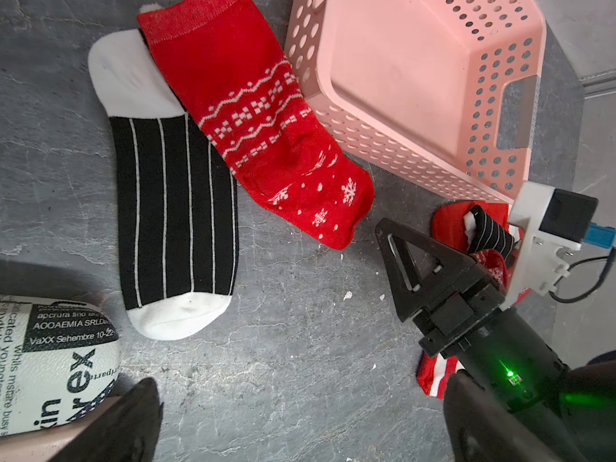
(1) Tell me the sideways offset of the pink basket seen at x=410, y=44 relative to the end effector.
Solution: right by 12.0 centimeters
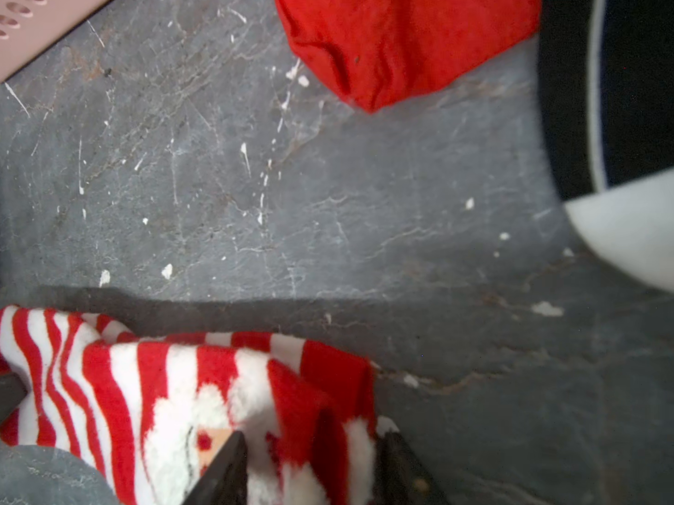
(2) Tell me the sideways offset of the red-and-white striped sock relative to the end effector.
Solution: left by 6.6 centimeters
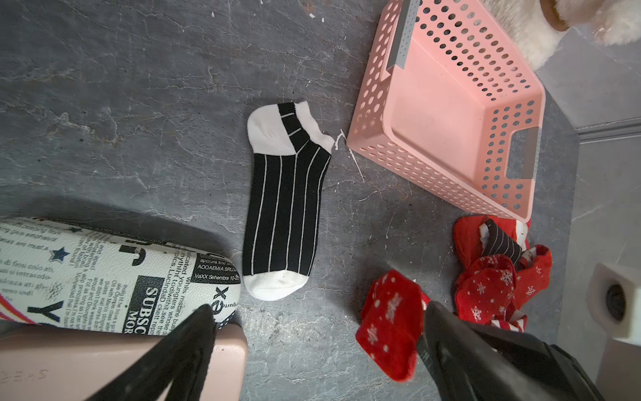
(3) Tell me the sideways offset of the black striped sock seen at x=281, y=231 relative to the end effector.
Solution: left by 3.9 centimeters
